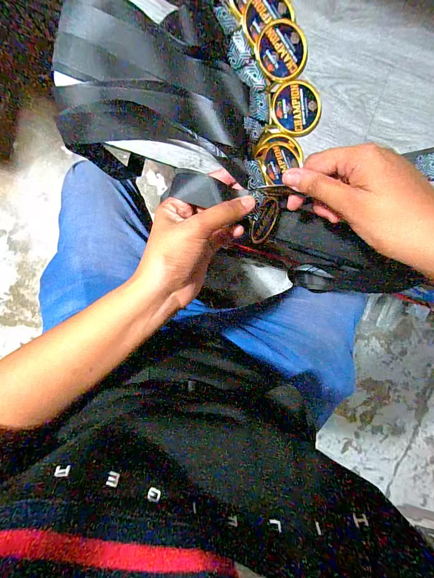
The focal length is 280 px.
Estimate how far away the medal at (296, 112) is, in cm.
27.3
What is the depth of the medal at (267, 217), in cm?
28.8
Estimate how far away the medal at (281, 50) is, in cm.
26.2
